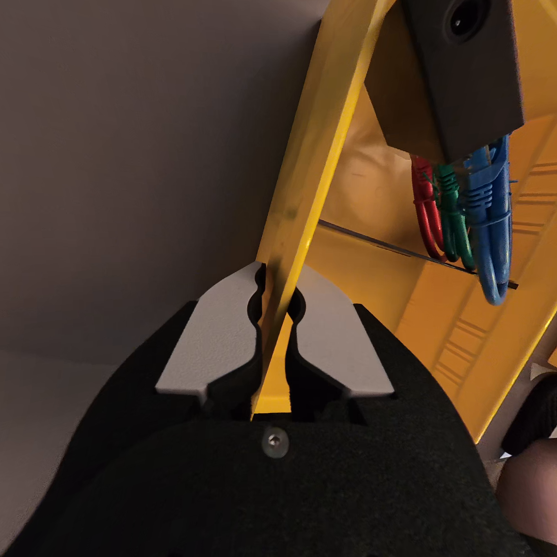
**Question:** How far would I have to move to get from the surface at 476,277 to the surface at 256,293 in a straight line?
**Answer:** Approximately 215 millimeters

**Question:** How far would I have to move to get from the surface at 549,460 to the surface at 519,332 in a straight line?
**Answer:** Approximately 507 millimeters

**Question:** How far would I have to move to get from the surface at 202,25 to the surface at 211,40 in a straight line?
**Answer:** Approximately 8 millimeters

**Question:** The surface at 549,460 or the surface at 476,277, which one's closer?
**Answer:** The surface at 476,277

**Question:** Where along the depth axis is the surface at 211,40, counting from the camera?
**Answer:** Approximately 143 millimeters

